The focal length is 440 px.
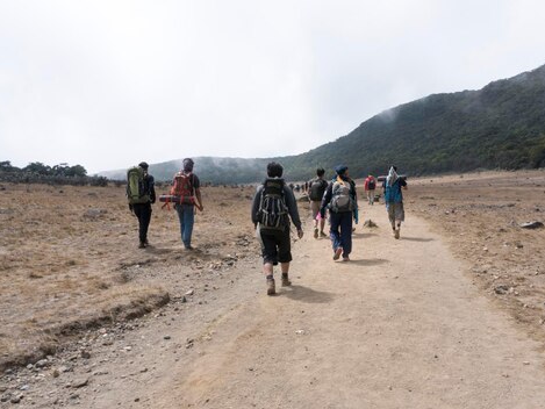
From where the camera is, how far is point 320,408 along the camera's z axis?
3.83m

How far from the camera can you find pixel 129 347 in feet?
19.3

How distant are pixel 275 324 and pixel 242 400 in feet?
6.31

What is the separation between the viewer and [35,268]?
10325 mm

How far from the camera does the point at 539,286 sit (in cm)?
757

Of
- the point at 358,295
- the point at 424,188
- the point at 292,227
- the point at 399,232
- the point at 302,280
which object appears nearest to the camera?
the point at 358,295

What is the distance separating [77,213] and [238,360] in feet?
64.0

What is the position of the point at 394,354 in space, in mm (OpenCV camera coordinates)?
(1344, 1657, 4808)

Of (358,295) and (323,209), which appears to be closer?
(358,295)

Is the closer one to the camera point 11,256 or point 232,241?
point 11,256

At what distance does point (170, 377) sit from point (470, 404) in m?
2.97

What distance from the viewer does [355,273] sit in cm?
873

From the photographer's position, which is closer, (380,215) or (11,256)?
(11,256)

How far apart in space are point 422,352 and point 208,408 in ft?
7.88

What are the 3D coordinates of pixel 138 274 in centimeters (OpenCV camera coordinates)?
(-294, 156, 1006)

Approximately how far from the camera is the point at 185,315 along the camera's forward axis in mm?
7121

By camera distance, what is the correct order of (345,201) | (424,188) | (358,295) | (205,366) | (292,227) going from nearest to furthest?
(205,366)
(358,295)
(345,201)
(292,227)
(424,188)

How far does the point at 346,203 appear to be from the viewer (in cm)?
991

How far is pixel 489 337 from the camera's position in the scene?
5.30m

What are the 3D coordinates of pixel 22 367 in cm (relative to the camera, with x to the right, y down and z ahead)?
(-288, 189, 536)

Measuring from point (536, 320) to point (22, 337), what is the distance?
6.88 metres

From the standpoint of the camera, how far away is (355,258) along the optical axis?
10.4 metres

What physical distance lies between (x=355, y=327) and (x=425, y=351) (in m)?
1.05
